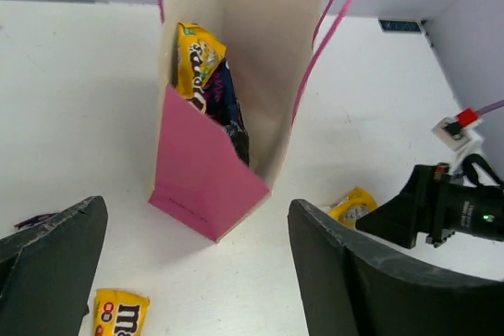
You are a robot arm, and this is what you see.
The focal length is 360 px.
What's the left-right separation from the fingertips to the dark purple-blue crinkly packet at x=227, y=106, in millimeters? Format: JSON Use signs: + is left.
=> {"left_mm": -23}
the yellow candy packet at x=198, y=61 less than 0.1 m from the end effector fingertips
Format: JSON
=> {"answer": false}
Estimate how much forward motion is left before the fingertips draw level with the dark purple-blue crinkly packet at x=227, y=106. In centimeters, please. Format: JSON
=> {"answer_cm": 20.6}
